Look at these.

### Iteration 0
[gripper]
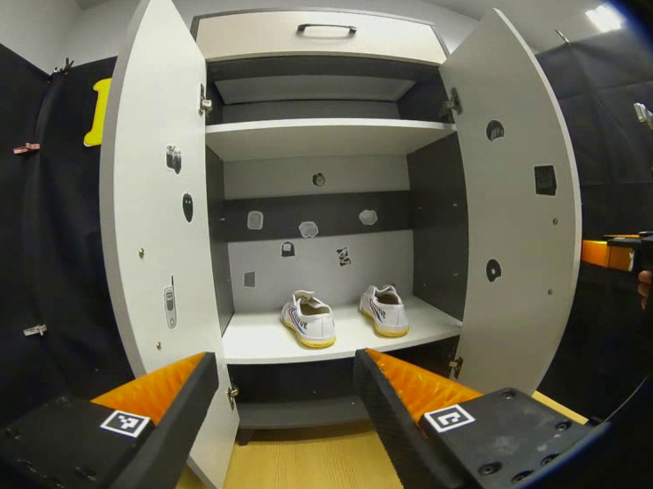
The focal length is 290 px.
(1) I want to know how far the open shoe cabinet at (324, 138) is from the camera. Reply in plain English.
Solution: Seen from the camera, the open shoe cabinet at (324, 138) lies at a depth of 54.3 cm.
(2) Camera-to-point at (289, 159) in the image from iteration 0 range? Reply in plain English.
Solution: The point at (289, 159) in the image from iteration 0 is at a depth of 68.4 cm.

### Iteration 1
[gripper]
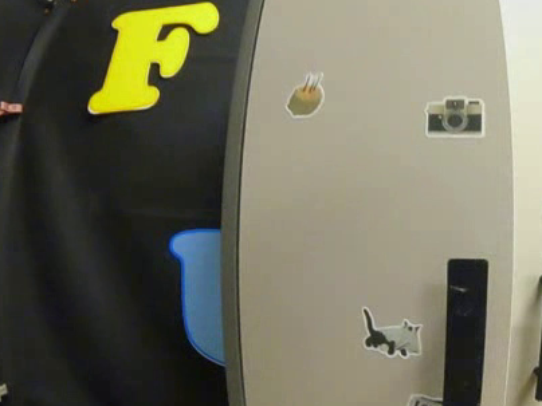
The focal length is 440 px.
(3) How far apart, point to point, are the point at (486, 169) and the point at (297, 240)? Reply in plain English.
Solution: The distance of the point at (486, 169) from the point at (297, 240) is about 17.4 cm.
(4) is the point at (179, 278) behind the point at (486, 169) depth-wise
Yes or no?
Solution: yes
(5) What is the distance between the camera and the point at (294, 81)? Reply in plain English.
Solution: In this image, the depth of the point at (294, 81) is roughly 39.8 cm.
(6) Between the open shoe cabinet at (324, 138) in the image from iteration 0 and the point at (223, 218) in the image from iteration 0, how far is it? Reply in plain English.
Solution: The 3D distance between the point at (223, 218) in the image from iteration 0 and the open shoe cabinet at (324, 138) in the image from iteration 0 comes to 32.1 cm.
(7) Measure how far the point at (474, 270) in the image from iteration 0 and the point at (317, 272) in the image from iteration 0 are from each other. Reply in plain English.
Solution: Between the point at (474, 270) in the image from iteration 0 and the point at (317, 272) in the image from iteration 0, the distance is 39.4 cm.
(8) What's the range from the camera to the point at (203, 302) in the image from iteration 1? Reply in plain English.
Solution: The point at (203, 302) in the image from iteration 1 has a depth from the camera of 86.2 cm.
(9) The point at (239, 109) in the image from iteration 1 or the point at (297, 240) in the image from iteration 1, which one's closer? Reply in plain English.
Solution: Comparing how far the point at (297, 240) in the image from iteration 1 and the point at (239, 109) in the image from iteration 1 are from the camera, the nearer is the point at (297, 240) in the image from iteration 1.
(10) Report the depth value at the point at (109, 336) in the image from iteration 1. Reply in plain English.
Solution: Relative to the camera, the point at (109, 336) in the image from iteration 1 sits at a depth of 85.9 cm.
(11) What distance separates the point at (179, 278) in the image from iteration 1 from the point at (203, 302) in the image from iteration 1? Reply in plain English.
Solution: In the real scene, the point at (179, 278) in the image from iteration 1 and the point at (203, 302) in the image from iteration 1 are separated by 7.6 cm, point to point.
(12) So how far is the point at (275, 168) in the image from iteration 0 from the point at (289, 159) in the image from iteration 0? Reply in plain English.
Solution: The Euclidean distance from the point at (275, 168) in the image from iteration 0 to the point at (289, 159) in the image from iteration 0 measures 4.7 cm.
